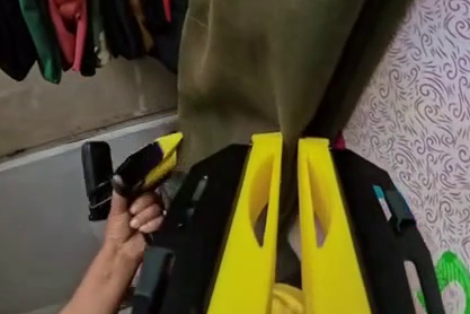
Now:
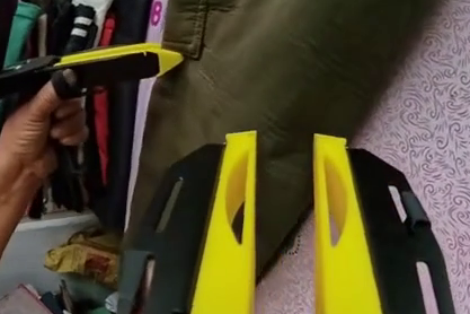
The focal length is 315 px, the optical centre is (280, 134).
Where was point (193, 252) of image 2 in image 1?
on the gripper
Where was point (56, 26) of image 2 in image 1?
out of view
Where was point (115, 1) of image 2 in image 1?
out of view
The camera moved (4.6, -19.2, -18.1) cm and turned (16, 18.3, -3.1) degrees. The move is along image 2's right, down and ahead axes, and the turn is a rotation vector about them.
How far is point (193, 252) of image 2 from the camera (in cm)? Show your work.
In image 1: it moves with the camera, so can't triangulate
Depth by eye ≈ 7.3 cm
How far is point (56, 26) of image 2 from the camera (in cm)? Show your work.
In image 1: out of view, so can't triangulate
Depth by eye ≈ 50.7 cm
